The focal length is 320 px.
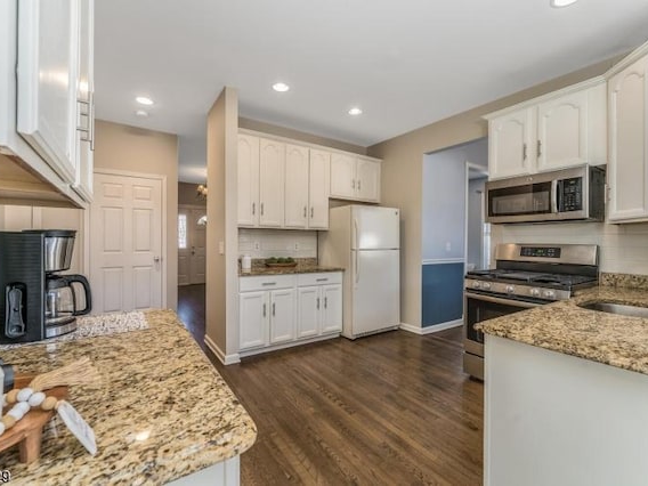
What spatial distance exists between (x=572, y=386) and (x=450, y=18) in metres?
2.17

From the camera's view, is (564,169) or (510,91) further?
(510,91)

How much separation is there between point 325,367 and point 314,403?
25.4 inches

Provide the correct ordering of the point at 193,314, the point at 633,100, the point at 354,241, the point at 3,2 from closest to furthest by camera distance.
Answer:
the point at 3,2 < the point at 633,100 < the point at 354,241 < the point at 193,314

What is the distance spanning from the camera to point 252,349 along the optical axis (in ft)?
10.7

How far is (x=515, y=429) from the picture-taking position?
128 cm

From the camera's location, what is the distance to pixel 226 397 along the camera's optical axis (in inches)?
27.7

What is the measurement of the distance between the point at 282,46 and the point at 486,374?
8.11ft

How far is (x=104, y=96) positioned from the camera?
312cm

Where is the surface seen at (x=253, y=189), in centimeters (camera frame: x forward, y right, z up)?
(348, -78, 58)

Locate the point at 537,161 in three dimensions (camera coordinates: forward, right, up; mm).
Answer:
(2735, 1791, 685)

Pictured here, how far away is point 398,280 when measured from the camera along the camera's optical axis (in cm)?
424

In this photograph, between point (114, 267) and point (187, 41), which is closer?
point (187, 41)

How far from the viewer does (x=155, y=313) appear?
4.81 ft

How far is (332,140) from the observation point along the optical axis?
455 cm

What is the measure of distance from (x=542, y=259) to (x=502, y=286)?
1.89ft

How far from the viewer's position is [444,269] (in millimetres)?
4383

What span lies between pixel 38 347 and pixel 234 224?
82.9 inches

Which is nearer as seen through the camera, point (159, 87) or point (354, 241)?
point (159, 87)

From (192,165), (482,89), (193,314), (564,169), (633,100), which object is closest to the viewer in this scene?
(633,100)

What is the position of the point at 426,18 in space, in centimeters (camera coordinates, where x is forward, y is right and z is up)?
(209, 66, 146)

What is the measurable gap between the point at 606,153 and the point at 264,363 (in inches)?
130

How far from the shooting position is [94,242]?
379cm
